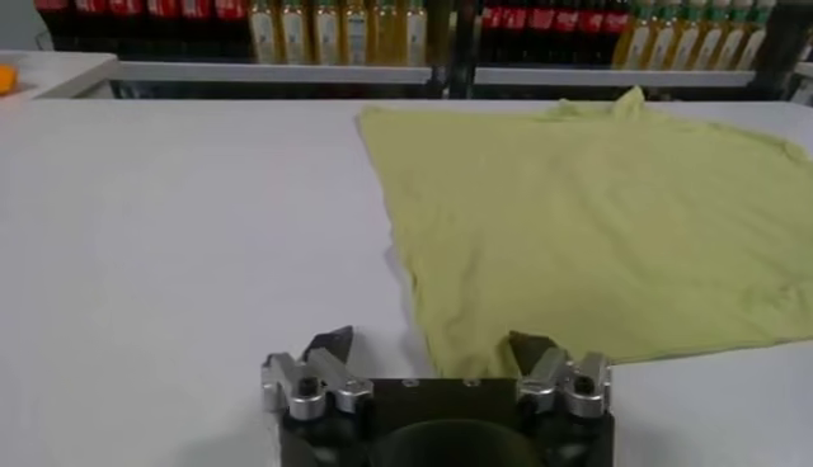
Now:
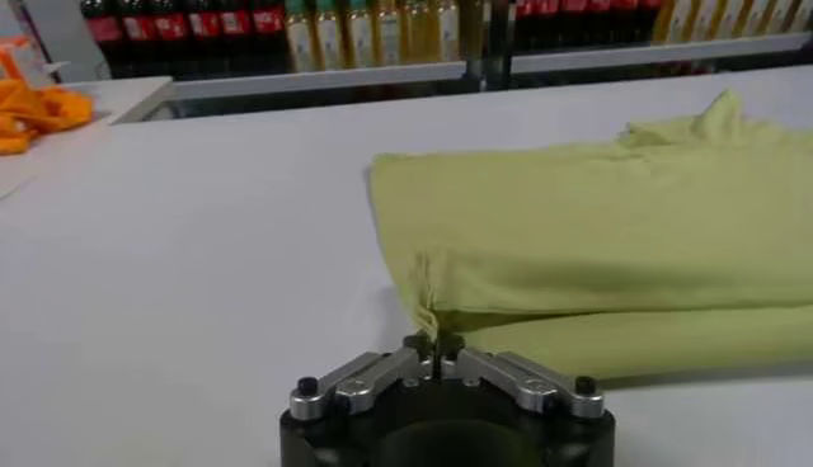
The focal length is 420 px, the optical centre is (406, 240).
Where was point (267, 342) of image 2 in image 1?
[149, 345]
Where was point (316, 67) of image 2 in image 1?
[279, 60]
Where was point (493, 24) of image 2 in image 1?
[459, 34]
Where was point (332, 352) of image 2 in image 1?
[217, 360]
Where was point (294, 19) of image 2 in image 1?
[257, 8]
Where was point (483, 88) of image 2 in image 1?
[446, 96]
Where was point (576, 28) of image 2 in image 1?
[541, 45]
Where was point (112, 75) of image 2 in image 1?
[54, 47]
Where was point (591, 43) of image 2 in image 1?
[555, 62]
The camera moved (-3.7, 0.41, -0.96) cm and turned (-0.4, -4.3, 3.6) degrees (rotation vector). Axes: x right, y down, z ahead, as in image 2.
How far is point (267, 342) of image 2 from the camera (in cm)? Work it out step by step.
Same point in image 1: (149, 345)
Lens distortion: small
Corrected for the turn = (149, 345) rotated by (0.4, 4.3, -3.6) degrees = (197, 352)
Disparity in x = 197 - 267 = -70 px
Pixels from centre = 197 - 406 = -209 px
Depth = (focal length * move right - pixels from centre * move ahead) / disparity = (420 * (-3.7) - (-209) * (-0.96)) / (-70) = (-1554 - 200.64) / (-70) = -1754.64 / (-70) = 25.1 cm
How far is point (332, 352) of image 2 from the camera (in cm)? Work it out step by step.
Same point in image 1: (217, 360)
Lens distortion: small
Corrected for the turn = (217, 360) rotated by (0.4, 4.3, -3.6) degrees = (262, 364)
Disparity in x = 262 - 332 = -70 px
Pixels from centre = 262 - 406 = -144 px
Depth = (focal length * move right - pixels from centre * move ahead) / disparity = (420 * (-3.7) - (-144) * (-0.96)) / (-70) = (-1554 - 138.24) / (-70) = -1692.24 / (-70) = 24.2 cm
